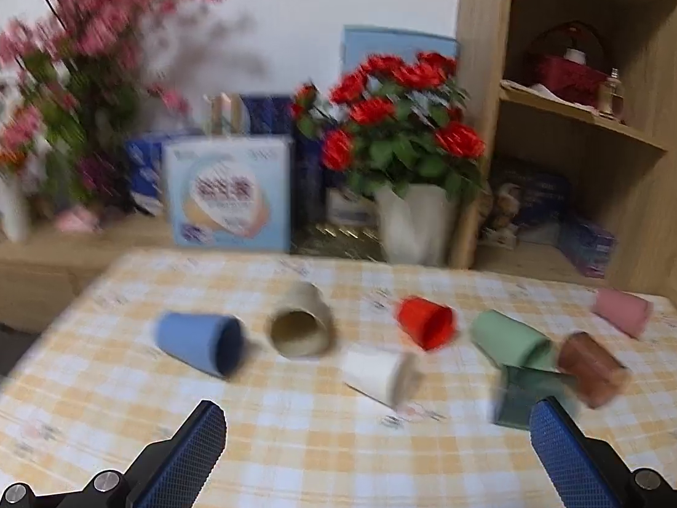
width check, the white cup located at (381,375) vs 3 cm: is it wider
yes
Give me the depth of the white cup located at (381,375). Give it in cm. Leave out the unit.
38.4
